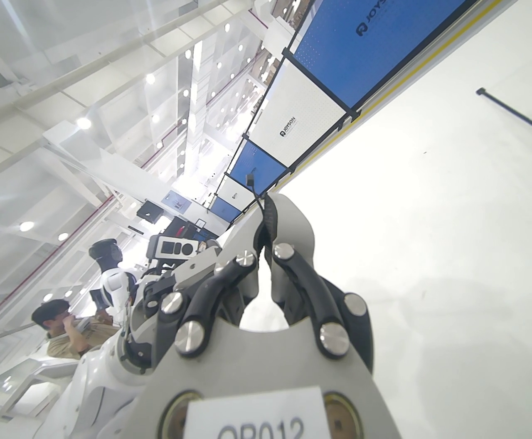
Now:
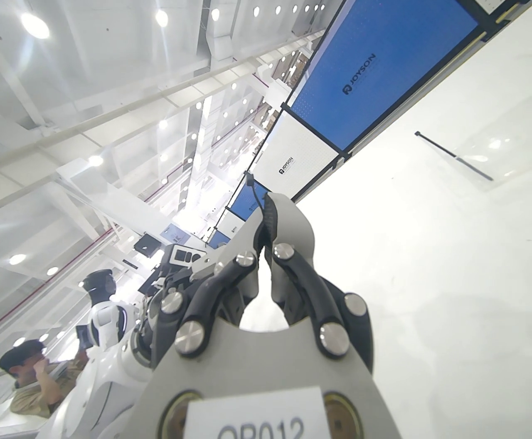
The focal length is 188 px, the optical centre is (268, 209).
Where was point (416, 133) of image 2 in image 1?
[479, 90]
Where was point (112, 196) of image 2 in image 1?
[107, 162]
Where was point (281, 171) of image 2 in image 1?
[282, 133]
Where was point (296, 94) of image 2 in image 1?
[300, 37]
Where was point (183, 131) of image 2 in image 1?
[173, 87]
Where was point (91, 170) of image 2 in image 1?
[80, 134]
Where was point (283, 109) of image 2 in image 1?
[285, 57]
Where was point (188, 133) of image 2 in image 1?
[179, 89]
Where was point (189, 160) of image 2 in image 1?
[183, 121]
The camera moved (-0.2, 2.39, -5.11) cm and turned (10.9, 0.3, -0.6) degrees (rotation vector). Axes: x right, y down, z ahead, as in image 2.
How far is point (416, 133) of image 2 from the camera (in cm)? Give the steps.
Match in image 1: (479, 90)
Lens distortion: small
Without the rotation = (479, 90) rotated by (-10.9, -0.3, 0.6) degrees = (459, 138)
Disparity in x = 459 - 416 = 43 px
Pixels from centre = 459 - 268 = 191 px
Depth = (focal length × move right - pixels from centre × move ahead) / disparity = (188 × (-0.2) - 191 × (-5.11)) / 43 = (-37.6 - (-976.01)) / 43 = 938.41 / 43 = 21.8 cm
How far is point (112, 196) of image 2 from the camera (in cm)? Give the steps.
Match in image 1: (107, 162)
Lens distortion: small
Without the rotation = (107, 162) rotated by (-10.9, -0.3, 0.6) degrees = (110, 197)
Disparity in x = 110 - 112 = -2 px, too small to triangulate
Estimated depth ≈ 533.6 cm
